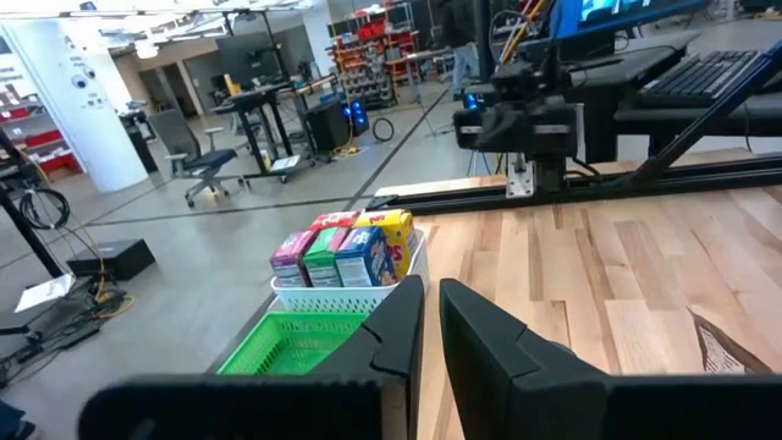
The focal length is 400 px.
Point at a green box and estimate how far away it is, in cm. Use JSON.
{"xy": [319, 257], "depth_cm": 46.7}
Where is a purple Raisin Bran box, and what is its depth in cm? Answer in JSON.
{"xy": [286, 260], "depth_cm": 48.2}
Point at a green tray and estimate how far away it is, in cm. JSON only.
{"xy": [295, 337], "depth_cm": 50.1}
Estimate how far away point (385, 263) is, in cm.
48.8
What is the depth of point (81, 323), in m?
2.124
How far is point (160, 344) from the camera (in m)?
1.824
